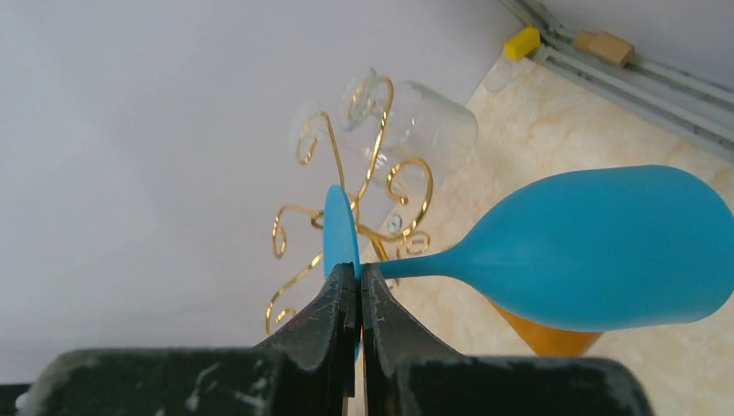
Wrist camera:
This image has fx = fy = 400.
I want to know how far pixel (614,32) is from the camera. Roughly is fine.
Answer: It's about 21 inches away.
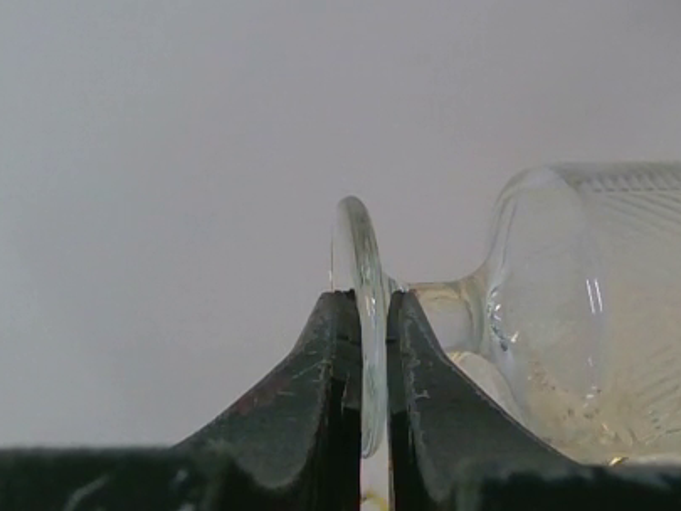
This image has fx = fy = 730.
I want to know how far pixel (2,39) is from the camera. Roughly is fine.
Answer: It's about 17 inches away.
